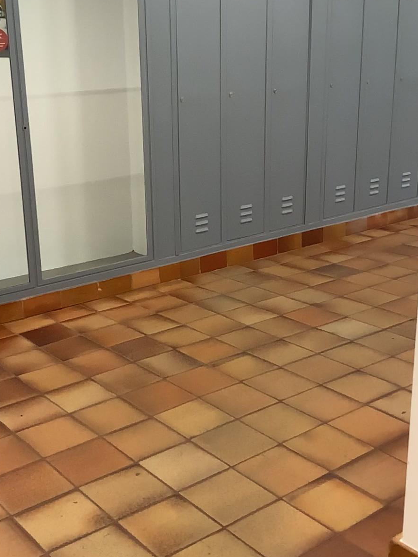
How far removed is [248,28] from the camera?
4.92 m

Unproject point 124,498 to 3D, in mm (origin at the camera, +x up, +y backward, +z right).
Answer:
(-753, -2566, -288)

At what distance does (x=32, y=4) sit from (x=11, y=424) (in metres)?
2.49

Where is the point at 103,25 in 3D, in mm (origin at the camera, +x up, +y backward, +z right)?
(1585, -4641, -660)

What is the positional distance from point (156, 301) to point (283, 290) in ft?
2.58

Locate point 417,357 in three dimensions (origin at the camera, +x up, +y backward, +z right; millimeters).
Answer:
(-205, -1985, 540)

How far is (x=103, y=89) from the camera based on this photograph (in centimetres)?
476

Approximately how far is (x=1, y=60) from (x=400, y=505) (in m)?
3.17

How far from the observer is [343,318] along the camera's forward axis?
4.15m

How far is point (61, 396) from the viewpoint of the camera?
3288 millimetres

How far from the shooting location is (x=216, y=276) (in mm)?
4887

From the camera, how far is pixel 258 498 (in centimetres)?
257

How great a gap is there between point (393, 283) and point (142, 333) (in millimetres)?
1644

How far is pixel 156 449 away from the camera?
2876mm

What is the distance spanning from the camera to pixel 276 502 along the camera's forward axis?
2.55m

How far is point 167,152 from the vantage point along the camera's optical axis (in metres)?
4.72
